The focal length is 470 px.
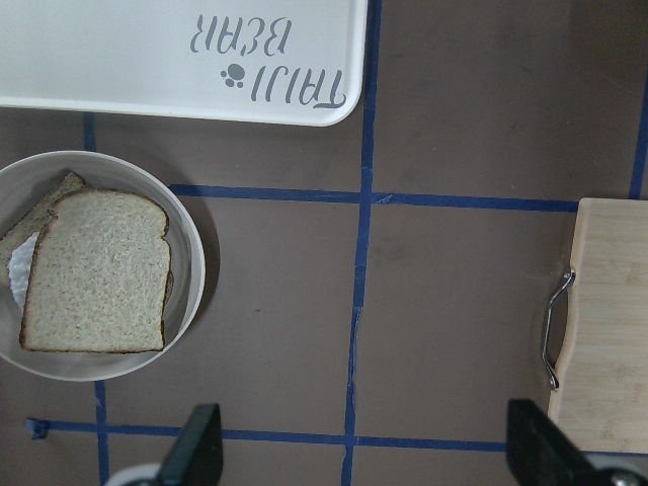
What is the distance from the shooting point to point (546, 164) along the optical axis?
1.341 ft

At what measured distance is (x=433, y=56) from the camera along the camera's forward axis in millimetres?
394

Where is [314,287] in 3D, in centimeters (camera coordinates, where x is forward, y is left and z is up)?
(43.2, 1.4, -4.3)

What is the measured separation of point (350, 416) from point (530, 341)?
184mm

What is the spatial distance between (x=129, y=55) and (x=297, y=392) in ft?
1.11

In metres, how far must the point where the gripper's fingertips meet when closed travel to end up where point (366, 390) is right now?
0.30

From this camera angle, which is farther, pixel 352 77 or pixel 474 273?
pixel 474 273

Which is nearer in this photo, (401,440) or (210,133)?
(210,133)

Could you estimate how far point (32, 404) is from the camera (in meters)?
0.46

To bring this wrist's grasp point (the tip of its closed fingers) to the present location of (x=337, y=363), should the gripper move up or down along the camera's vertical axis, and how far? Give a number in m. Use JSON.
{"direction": "down", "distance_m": 0.058}

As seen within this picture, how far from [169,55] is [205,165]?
9.6cm

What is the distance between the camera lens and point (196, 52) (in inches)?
15.51

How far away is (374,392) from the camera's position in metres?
0.45

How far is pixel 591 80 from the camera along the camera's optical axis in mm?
395

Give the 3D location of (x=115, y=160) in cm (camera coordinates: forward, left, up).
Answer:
(39.4, 18.0, 6.7)

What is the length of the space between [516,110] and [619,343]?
0.23 meters

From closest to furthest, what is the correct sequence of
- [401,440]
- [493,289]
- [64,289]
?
1. [64,289]
2. [493,289]
3. [401,440]

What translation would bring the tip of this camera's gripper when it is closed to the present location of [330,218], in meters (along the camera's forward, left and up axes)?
(0.260, 0.010, 0.080)

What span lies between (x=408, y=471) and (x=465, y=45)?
40.2 centimetres

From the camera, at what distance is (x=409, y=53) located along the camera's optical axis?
1.291ft

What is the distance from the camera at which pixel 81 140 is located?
412 mm

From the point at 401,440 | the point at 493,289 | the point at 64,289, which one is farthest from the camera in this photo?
the point at 401,440

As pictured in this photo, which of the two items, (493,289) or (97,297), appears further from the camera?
(493,289)

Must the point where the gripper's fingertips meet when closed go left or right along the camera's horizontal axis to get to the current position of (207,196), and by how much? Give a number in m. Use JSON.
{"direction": "left", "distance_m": 0.121}

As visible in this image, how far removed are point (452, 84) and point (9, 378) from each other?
0.50 m

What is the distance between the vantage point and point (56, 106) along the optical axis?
396 mm

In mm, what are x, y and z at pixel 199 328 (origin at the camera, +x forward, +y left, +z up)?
(441, 122, -83)
